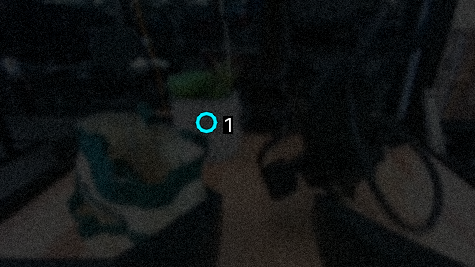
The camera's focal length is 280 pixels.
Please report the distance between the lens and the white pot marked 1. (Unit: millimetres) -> 514
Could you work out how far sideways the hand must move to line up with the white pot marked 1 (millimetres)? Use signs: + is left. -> 76
